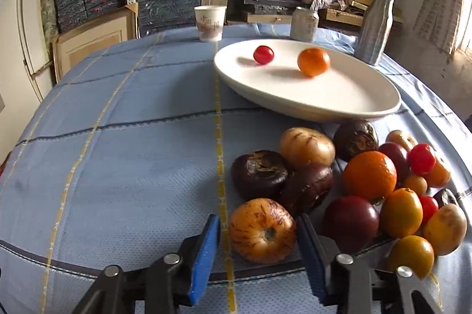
When the small orange at column 313, row 62 and the can at column 304, row 28 are compared by camera distance, the farther is the can.
When the paper cup at column 210, row 23 and the white plate at column 362, row 106 are compared by camera distance, the farther is the paper cup.
When the streaked orange fruit at column 260, row 232 and the cherry tomato at column 264, row 54 are compared by camera distance, the farther is the cherry tomato.
The vector from the white plate at column 362, row 106 to the steel bottle at column 375, row 32 has a length of 29.4 cm.
